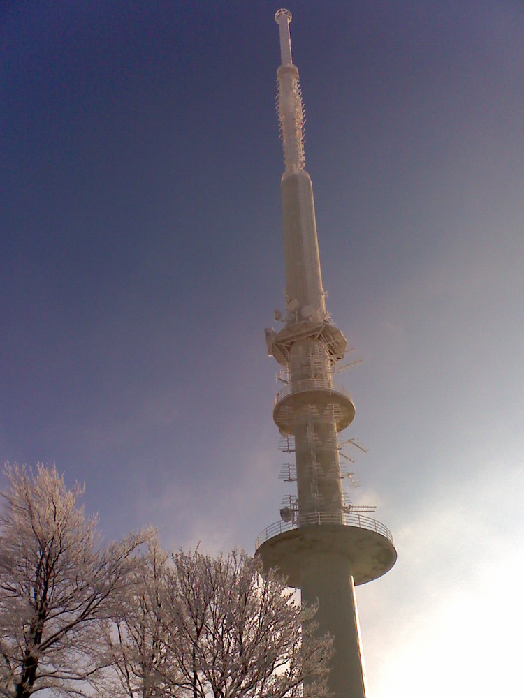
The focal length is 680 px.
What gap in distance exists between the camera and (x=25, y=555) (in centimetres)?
2670

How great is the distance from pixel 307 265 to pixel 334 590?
26070 mm

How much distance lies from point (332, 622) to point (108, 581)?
16.9 m

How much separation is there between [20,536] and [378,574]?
84.6 feet

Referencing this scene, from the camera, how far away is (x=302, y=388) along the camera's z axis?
47812mm

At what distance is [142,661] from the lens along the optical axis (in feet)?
83.0

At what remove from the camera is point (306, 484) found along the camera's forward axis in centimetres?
4494

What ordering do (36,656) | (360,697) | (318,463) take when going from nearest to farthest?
(36,656), (360,697), (318,463)

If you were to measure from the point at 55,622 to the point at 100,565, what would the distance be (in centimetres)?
279

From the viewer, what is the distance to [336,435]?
157ft

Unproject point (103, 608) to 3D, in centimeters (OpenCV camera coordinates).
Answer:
(-636, 1042, 2720)

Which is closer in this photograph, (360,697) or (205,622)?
(205,622)

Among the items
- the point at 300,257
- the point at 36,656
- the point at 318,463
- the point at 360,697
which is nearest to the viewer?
the point at 36,656

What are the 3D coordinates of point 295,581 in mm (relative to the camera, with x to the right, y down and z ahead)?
(2203, 15101, 44031)

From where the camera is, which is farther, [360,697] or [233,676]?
[360,697]

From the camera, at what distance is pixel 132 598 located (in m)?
28.1

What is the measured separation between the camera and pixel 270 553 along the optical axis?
4238cm

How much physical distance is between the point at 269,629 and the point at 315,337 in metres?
28.1

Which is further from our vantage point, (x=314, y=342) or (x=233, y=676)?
(x=314, y=342)

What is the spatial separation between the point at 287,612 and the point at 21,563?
35.0 feet

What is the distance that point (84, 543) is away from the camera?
28.3 meters

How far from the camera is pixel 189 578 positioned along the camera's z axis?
89.8ft

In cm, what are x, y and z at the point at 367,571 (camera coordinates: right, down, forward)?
(692, 1455, 4428)
